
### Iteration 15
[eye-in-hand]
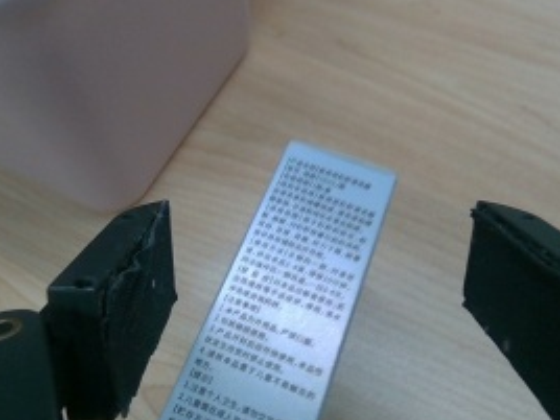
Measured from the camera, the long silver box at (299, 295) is 0.12 meters away.
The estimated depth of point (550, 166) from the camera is 0.24 meters.

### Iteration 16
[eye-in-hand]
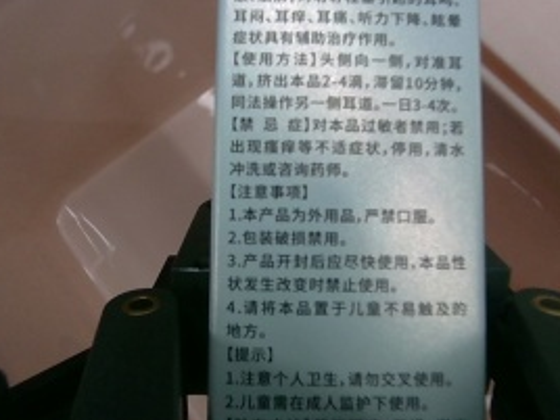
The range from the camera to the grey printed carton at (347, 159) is 0.07 meters.

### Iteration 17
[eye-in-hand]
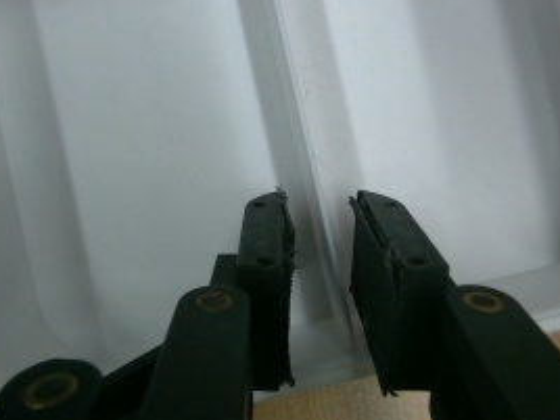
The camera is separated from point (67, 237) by 0.14 meters.
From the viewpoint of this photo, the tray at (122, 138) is 0.13 meters away.

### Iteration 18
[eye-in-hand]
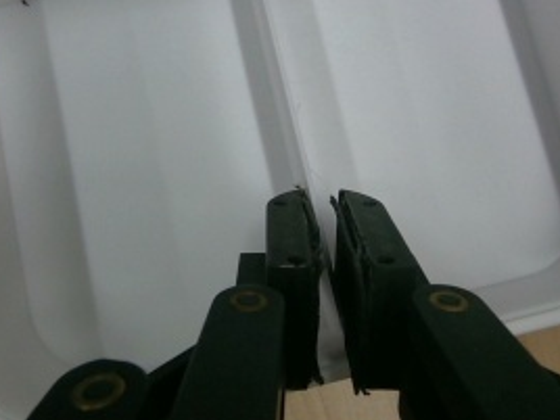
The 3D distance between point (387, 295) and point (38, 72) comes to 0.18 meters.
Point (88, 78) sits 0.19 meters from the camera.
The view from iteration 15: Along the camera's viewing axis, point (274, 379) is 0.11 meters out.
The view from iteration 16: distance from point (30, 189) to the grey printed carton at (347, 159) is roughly 0.20 meters
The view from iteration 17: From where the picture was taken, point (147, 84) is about 0.14 meters away.
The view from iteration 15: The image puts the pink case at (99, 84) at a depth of 0.16 meters.
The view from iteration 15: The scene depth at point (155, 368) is 0.19 meters.
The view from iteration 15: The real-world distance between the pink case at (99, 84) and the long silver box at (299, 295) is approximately 0.11 meters.
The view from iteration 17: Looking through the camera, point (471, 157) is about 0.14 meters away.
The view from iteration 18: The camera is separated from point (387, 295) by 0.08 meters.
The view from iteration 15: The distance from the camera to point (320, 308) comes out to 0.12 meters.
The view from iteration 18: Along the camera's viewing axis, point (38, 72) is 0.19 meters out.
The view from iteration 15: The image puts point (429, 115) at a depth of 0.25 meters.
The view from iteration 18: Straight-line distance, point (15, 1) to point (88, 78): 0.04 meters.
